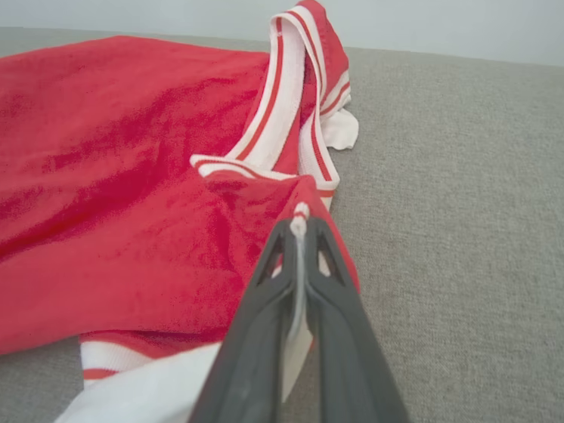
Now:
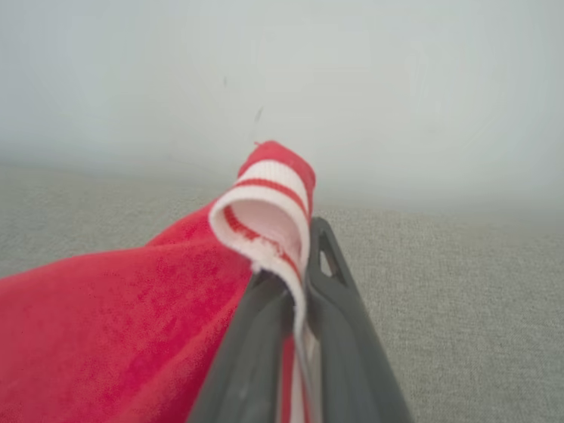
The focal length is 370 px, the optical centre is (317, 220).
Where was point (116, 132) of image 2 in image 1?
[178, 20]
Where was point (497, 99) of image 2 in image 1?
out of view
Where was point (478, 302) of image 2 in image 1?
[442, 83]
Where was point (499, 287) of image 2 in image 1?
[458, 79]
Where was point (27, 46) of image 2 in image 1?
out of view
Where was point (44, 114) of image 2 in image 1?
[120, 3]
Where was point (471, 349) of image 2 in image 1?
[434, 97]
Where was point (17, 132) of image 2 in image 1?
[94, 20]
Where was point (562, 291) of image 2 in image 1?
[498, 83]
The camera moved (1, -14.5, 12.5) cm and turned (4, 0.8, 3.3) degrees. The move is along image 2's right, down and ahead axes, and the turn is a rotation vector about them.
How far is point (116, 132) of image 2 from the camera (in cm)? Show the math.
Match in image 1: (178, 20)
Lens distortion: small
With the camera's turn undone = (178, 20) rotated by (-4, -0.8, -3.3) degrees = (167, 59)
Disparity in y = 59 - 132 = -73 px
Pixels from centre = 59 - 220 = -161 px
Depth = (focal length · move down - pixels from centre · move ahead) / disparity = (370 · (-14.5) - (-161) · 12.5) / (-73) = (-5365 - (-2012.5)) / (-73) = -3352.5 / (-73) = 45.9 cm
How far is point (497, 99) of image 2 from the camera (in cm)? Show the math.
Match in image 1: out of view, so can't triangulate
Estimated depth ≈ 35.9 cm
